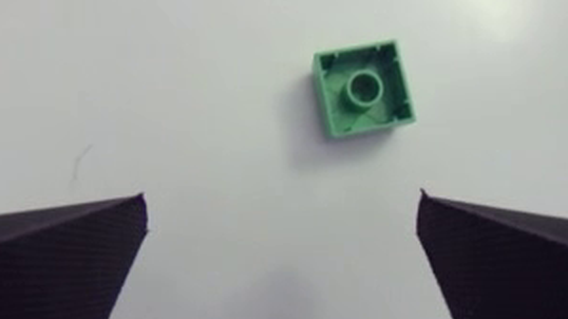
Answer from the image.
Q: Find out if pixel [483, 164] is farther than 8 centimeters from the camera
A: Yes.
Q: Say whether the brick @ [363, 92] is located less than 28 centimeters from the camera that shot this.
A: Yes.
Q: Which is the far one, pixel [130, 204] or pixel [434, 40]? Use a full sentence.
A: Of pixel [130, 204] and pixel [434, 40], the more distant from the viewpoint is pixel [434, 40].
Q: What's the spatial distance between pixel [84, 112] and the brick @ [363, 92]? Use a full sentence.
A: The actual distance between pixel [84, 112] and the brick @ [363, 92] is close to 11.8 centimeters.
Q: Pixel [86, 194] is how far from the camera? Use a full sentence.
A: Relative to the camera, pixel [86, 194] sits at a depth of 17.2 centimeters.
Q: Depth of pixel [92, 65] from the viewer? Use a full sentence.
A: The depth of pixel [92, 65] is 17.3 centimeters.
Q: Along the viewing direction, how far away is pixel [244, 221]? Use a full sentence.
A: Relative to the camera, pixel [244, 221] sits at a depth of 17.1 centimeters.
